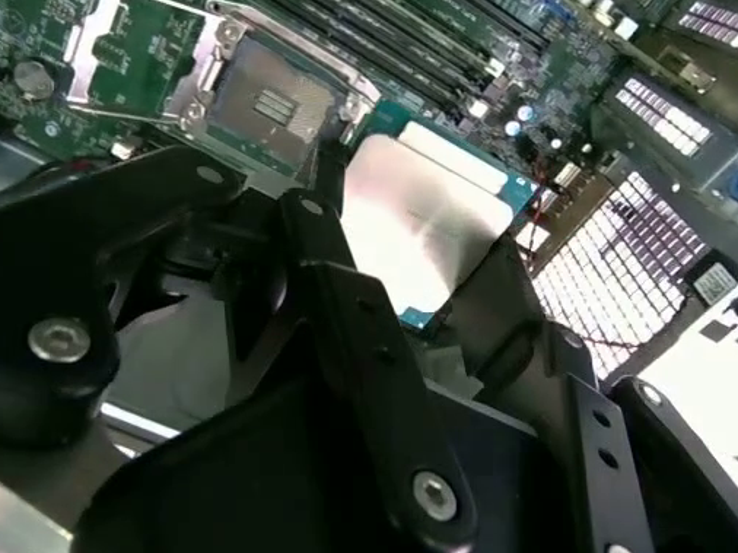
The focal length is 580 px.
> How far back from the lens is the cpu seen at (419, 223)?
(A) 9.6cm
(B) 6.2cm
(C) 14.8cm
C
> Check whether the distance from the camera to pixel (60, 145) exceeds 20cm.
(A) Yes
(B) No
A
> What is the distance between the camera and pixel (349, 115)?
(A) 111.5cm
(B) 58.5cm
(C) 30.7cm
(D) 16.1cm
C
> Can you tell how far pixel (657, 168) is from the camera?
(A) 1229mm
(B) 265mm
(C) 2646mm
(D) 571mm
B
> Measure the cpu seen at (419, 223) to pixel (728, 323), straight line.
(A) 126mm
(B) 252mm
A
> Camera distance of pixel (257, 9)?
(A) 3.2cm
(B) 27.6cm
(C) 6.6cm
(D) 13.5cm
B
